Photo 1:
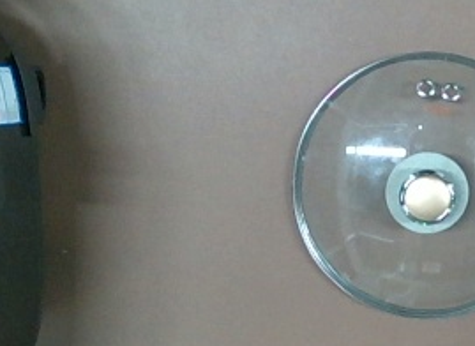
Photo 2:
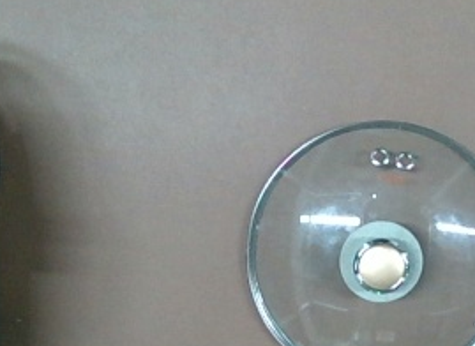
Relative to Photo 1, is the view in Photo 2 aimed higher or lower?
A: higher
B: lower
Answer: A
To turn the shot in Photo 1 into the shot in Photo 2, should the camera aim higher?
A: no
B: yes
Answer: B
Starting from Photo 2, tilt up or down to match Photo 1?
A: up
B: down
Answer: B
